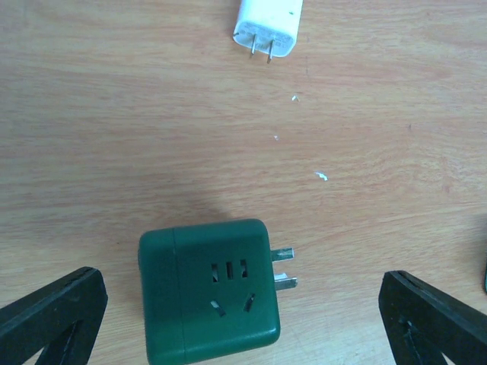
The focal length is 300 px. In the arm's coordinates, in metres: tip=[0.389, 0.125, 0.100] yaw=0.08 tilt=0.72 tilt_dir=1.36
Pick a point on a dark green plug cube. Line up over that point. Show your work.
Dark green plug cube: at (209, 292)
Where the gripper would land: (223, 276)
Error right in the picture ~ -0.006 m
Error up in the picture ~ -0.007 m
Picture right, in the arm's axes = (cos(yaw), sin(yaw)) = (cos(0.08), sin(0.08)) = (0.997, 0.080)
Picture up, in the arm's axes = (-sin(yaw), cos(yaw)) = (-0.080, 0.997)
Move = error right * picture right + error up * picture up = -0.006 * (0.997, 0.080) + (-0.007) * (-0.080, 0.997) = (-0.005, -0.007) m
Goal = tip + move = (0.389, 0.125) + (-0.005, -0.007) = (0.384, 0.118) m
Distance to move = sqrt((-0.005)**2 + (-0.007)**2) = 0.009 m
Already lined up (within 0.02 m)? 0.009 < 0.02, so yes
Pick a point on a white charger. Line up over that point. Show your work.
White charger: at (266, 26)
Where the gripper would land: (223, 276)
Error right in the picture ~ 0.029 m
Error up in the picture ~ 0.153 m
Picture right, in the arm's axes = (cos(yaw), sin(yaw)) = (cos(0.08), sin(0.08)) = (0.997, 0.080)
Picture up, in the arm's axes = (-sin(yaw), cos(yaw)) = (-0.080, 0.997)
Move = error right * picture right + error up * picture up = 0.029 * (0.997, 0.080) + 0.153 * (-0.080, 0.997) = (0.017, 0.155) m
Goal = tip + move = (0.389, 0.125) + (0.017, 0.155) = (0.406, 0.280) m
Distance to move = sqrt(0.017**2 + 0.155**2) = 0.156 m
Already lined up (within 0.02 m)? 0.156 >= 0.02, so no
